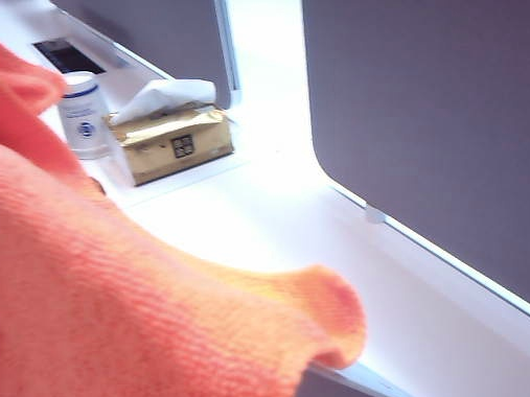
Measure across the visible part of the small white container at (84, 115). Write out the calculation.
Real span ≈ 11.0 cm
Edges: (78, 72), (87, 159)
Span in the image = √((87 − 78)² + (159 − 72)²) = 87 px
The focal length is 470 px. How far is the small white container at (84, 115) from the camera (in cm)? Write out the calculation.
Depth = focal length × real span ÷ span in the image = 470 × 11.0 ÷ 87 = 59.4 cm
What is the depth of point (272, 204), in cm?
53.4
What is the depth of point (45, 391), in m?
0.152
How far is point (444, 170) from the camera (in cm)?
37.6
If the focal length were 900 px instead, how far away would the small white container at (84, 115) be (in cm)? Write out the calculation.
Depth = focal length × real span ÷ span in the image = 900 × 11.0 ÷ 87 = 113.8 cm
